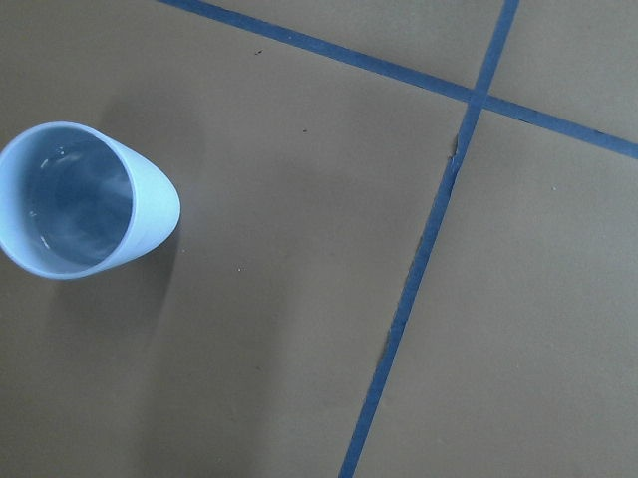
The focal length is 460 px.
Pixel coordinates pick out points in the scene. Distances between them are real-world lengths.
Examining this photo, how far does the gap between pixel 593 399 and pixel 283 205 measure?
0.867 feet

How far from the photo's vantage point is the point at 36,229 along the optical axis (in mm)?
261

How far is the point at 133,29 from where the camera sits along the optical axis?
330 millimetres

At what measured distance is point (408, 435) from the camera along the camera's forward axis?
33.6cm

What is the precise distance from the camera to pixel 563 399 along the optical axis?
33.2 centimetres

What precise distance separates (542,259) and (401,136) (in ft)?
0.44

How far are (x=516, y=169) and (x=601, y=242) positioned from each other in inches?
3.14

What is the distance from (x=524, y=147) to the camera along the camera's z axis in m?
0.33

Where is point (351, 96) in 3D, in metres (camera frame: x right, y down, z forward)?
(0.022, -0.101, 0.328)

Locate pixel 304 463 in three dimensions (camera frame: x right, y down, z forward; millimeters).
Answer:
(-11, 166, 338)

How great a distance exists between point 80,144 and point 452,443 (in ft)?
1.04

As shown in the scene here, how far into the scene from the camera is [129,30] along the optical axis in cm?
33.1

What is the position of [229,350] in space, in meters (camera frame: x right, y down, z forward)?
(-0.066, 0.082, 0.337)

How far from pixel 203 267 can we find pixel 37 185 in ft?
0.39

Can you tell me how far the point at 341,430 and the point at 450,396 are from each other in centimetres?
8.3

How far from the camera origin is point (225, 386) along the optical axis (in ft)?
1.11

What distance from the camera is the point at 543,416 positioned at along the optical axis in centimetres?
33.3

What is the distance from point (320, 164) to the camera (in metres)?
0.33
